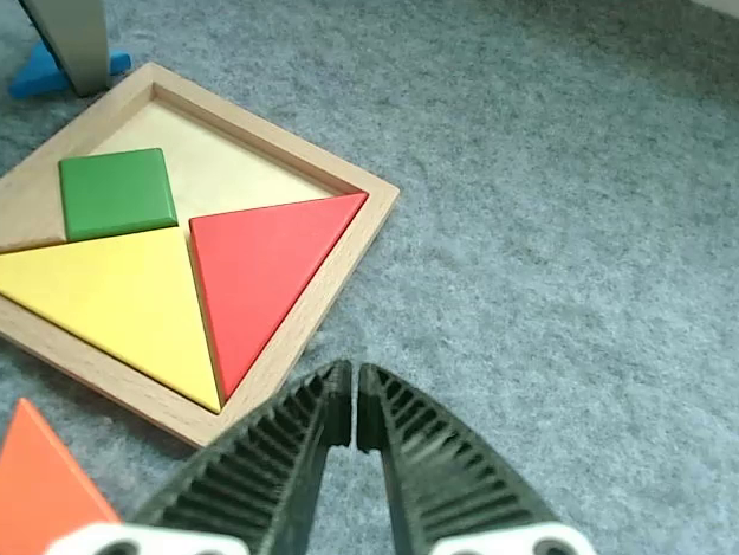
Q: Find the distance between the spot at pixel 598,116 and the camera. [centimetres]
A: about 27.6 centimetres
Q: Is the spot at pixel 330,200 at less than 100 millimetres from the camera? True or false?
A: false
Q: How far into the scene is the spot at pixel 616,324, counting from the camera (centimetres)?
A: about 21.3 centimetres
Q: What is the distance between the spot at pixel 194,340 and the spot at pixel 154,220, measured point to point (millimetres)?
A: about 48 millimetres
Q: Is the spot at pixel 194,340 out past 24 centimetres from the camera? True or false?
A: false
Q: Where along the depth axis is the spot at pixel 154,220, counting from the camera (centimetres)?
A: about 18.8 centimetres
